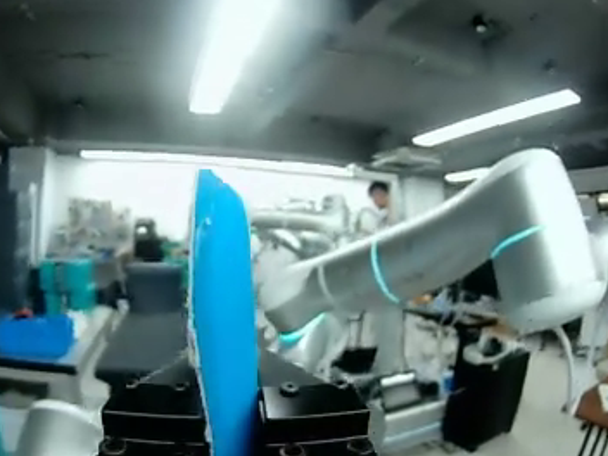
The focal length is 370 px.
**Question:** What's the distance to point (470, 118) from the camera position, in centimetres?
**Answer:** 350.0 centimetres.

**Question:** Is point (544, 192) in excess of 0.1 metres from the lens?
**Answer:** Yes.

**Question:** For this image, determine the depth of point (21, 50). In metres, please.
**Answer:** 2.581 metres.

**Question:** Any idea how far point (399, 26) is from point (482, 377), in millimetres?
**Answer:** 2497 millimetres.

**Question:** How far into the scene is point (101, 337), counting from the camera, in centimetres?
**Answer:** 143.4 centimetres.

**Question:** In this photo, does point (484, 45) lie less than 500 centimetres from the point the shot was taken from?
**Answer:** Yes.

